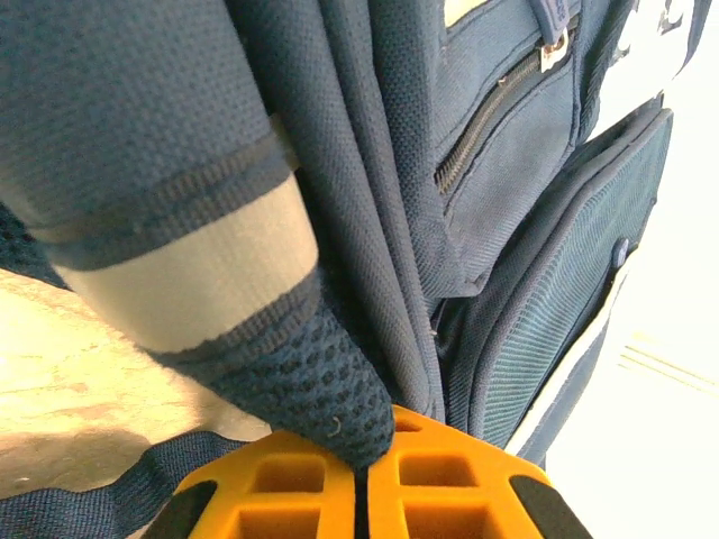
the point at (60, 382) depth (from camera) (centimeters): 14
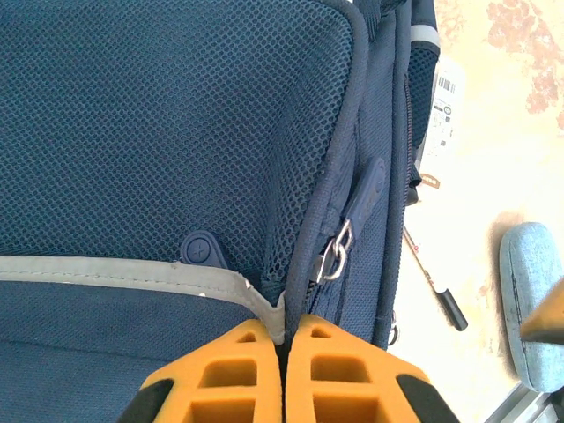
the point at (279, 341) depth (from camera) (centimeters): 8
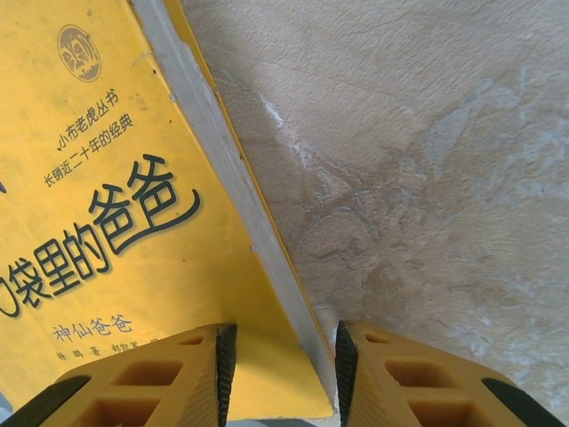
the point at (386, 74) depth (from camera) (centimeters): 7
